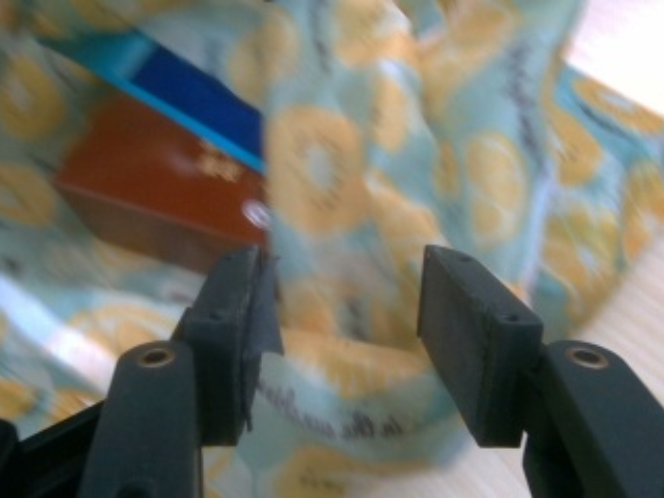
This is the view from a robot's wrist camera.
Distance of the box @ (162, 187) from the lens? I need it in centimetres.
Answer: 17.6 cm
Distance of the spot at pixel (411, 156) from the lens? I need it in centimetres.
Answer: 14.3 cm
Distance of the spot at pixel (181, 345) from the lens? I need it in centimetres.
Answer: 6.7 cm
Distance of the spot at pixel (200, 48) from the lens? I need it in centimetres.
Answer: 20.2 cm
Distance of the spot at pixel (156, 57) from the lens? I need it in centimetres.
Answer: 20.4 cm
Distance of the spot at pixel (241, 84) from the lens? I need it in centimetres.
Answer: 19.7 cm
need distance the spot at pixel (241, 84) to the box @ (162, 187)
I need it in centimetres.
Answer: 6.0 cm
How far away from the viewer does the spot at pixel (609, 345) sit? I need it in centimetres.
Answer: 20.5 cm
